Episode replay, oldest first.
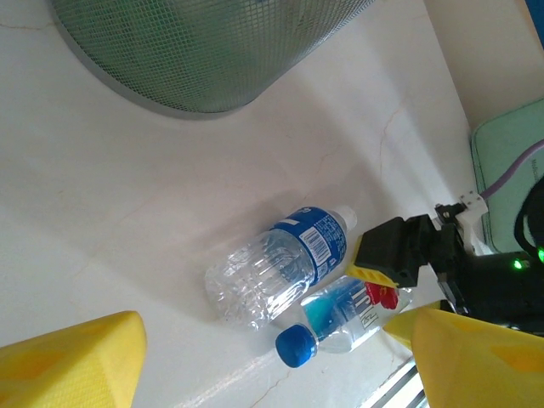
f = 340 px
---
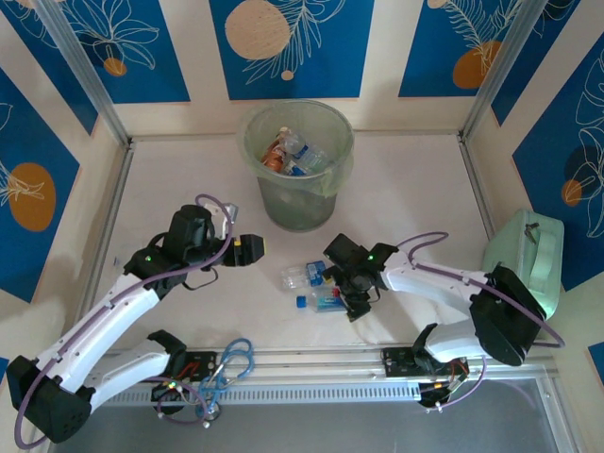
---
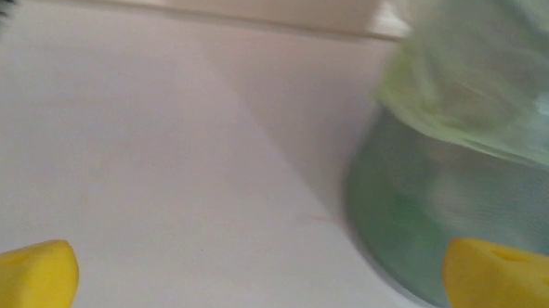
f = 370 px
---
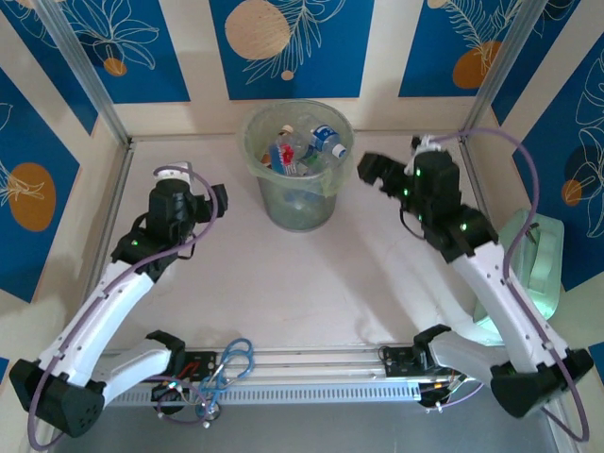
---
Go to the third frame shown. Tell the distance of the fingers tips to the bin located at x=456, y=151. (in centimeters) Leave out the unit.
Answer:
17.5
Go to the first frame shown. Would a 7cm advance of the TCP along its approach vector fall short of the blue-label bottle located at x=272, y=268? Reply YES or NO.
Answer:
YES
